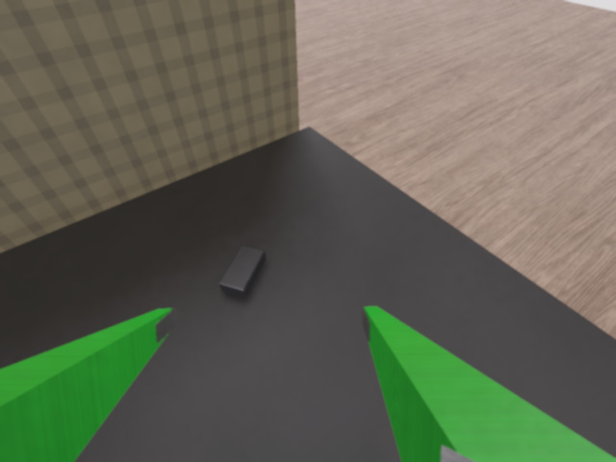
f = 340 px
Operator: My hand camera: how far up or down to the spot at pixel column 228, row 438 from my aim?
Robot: Down 11.6 centimeters
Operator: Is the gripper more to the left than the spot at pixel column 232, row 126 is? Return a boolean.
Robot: False
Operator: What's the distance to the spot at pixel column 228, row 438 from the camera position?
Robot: 23.6 centimeters
